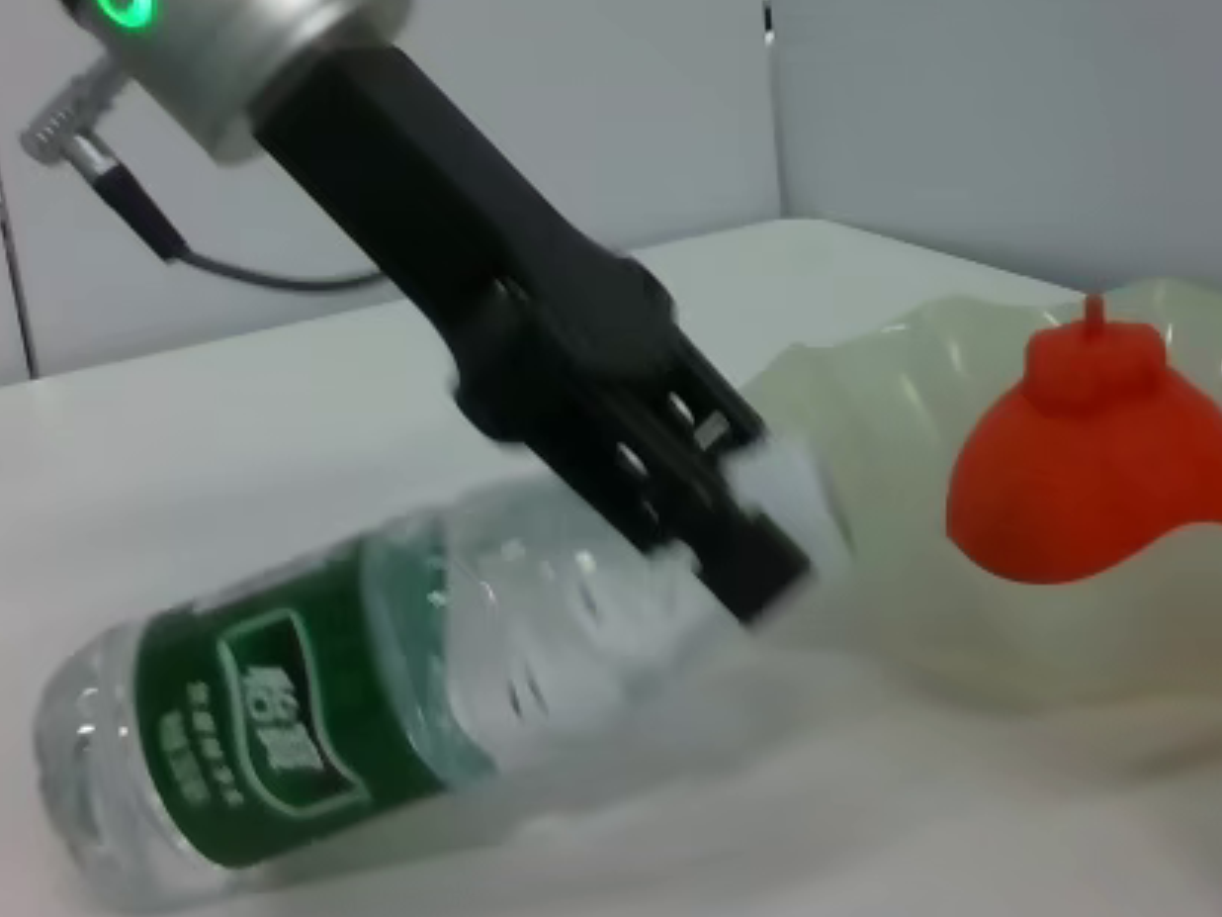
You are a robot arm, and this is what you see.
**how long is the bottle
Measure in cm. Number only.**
14.5

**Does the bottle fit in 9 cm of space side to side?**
yes

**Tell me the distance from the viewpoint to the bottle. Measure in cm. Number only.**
36.3

